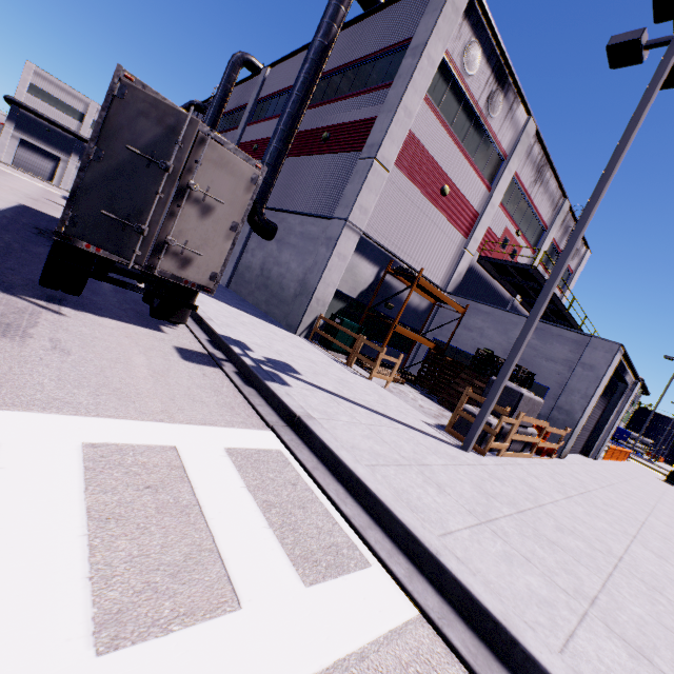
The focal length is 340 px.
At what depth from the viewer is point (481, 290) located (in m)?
21.0

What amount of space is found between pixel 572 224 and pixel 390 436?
27364mm

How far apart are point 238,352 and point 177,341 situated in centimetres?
125

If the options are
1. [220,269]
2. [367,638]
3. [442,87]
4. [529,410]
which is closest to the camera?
[367,638]

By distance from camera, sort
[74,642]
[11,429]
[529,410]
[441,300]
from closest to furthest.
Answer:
[74,642] → [11,429] → [529,410] → [441,300]

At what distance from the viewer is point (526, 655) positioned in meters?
2.66

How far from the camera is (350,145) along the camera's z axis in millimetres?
14500

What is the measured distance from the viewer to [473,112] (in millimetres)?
15406

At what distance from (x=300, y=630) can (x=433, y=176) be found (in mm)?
16518

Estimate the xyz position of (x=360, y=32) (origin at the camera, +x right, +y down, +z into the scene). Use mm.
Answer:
(1150, -14800, 16359)

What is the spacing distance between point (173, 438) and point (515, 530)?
476cm

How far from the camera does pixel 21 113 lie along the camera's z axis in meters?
50.9

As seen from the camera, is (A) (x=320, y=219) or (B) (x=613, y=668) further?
(A) (x=320, y=219)

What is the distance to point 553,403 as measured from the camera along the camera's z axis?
543 inches

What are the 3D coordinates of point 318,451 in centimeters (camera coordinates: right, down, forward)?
(-26, 162, 478)

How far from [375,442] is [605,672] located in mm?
3424

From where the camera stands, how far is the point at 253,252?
18.4 m

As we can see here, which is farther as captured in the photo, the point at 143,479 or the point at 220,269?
the point at 220,269

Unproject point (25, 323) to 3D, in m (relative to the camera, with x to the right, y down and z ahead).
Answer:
(-4.41, -0.19, 4.78)

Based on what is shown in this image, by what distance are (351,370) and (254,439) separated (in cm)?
710

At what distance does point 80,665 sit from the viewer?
164 centimetres

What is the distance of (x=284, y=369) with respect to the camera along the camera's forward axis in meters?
7.66

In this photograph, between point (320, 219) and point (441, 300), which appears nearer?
point (320, 219)
